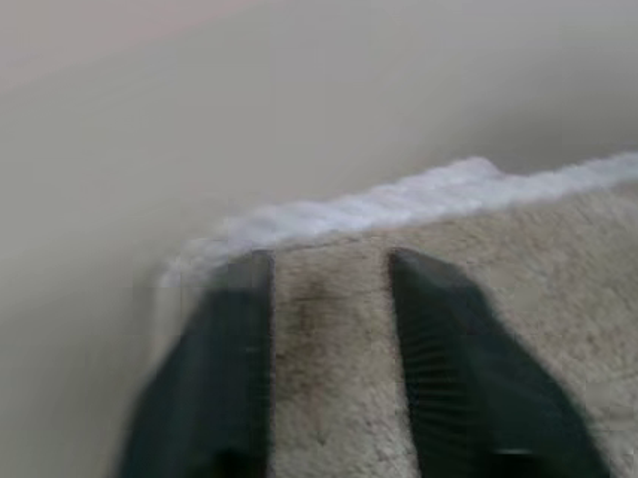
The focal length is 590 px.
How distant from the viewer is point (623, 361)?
0.122 metres

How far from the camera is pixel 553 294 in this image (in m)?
0.127

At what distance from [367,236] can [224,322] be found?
6.3 centimetres

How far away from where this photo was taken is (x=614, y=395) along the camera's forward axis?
0.118 metres

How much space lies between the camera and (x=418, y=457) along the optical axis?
0.271 feet

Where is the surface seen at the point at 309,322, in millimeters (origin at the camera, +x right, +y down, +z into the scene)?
(-2, 16, 112)

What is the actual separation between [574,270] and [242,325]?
87mm

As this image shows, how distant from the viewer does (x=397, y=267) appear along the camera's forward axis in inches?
3.78

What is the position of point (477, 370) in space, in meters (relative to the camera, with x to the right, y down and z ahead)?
(0.018, 0.015, 0.068)

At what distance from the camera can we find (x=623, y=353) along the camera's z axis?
4.84 inches

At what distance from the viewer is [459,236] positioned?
0.446 ft

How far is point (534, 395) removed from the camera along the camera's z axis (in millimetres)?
67

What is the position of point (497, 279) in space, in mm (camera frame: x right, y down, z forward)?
(37, 8, 128)

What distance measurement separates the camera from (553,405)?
6.6cm
